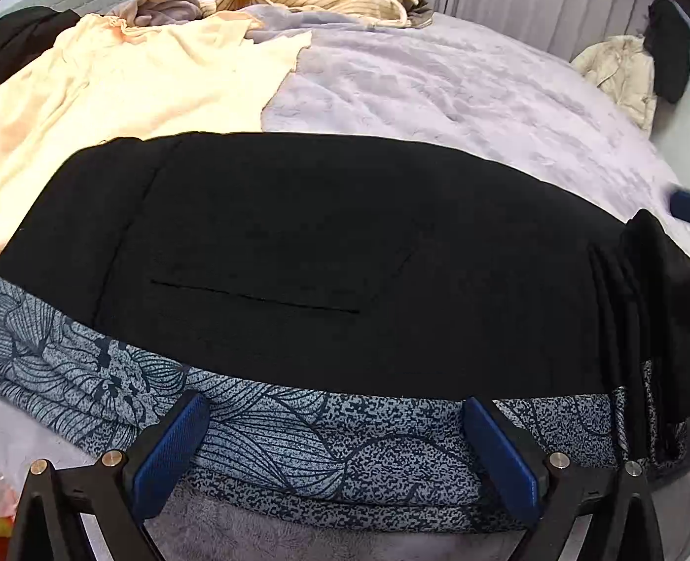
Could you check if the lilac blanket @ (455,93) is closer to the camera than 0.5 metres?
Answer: yes
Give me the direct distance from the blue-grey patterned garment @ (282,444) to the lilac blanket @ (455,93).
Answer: The distance is about 0.388 metres.
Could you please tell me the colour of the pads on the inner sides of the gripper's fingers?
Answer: Dark blue
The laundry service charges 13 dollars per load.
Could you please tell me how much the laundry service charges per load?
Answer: The laundry service charges 13 dollars per load.
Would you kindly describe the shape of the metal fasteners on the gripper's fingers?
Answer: The metal fasteners are small and round.
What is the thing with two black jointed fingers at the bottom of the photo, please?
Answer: A robot gripper
